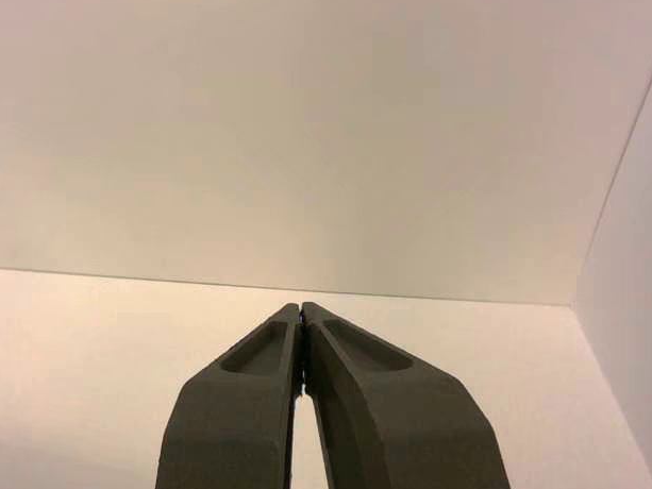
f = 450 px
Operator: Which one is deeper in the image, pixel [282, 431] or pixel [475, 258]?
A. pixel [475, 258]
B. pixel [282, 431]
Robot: A
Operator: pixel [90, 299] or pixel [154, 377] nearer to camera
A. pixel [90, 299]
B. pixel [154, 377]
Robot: B
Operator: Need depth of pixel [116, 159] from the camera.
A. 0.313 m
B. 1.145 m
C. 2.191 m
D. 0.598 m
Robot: D
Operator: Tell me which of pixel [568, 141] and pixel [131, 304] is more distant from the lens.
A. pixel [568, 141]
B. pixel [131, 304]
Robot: B
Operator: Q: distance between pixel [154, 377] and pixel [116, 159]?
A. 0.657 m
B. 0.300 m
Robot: B
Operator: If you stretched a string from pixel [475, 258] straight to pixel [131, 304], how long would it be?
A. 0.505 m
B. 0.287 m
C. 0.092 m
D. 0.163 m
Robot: A
